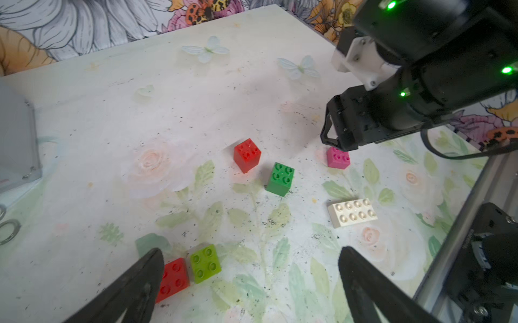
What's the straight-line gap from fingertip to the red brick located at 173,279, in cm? 16.8cm
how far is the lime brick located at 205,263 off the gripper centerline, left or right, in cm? 5.8cm left
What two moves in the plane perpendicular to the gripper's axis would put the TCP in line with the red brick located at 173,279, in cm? 9.2cm left; 12.5cm down
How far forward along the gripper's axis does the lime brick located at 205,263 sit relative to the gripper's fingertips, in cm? 7.8cm
